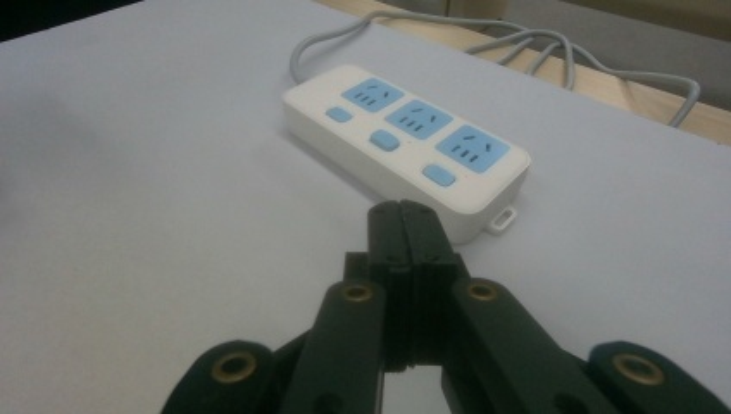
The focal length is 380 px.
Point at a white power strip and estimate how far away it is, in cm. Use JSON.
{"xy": [423, 156], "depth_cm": 22.3}
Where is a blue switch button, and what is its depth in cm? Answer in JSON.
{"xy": [437, 173], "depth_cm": 21.3}
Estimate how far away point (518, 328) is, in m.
0.061
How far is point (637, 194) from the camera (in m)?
0.243
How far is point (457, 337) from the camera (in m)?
0.070
